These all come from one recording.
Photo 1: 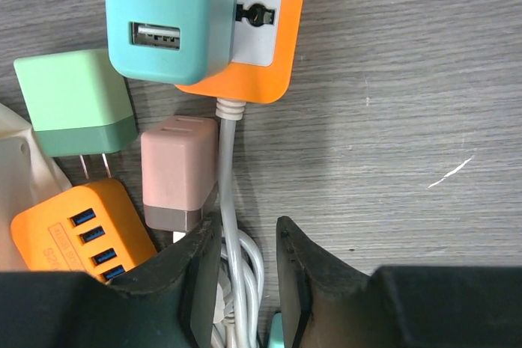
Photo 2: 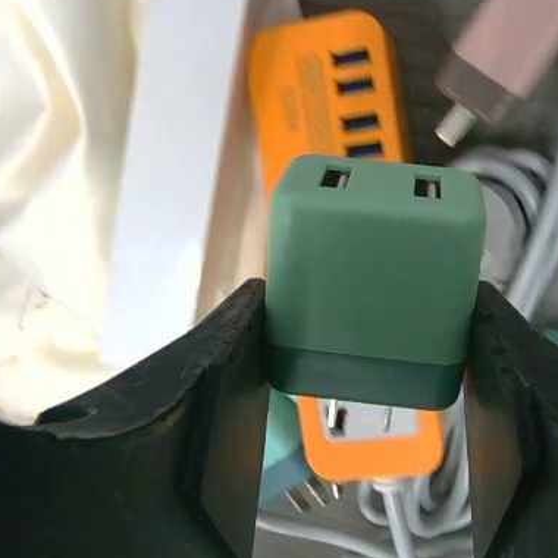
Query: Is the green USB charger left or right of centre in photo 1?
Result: left
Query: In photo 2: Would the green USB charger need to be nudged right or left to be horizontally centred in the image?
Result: left
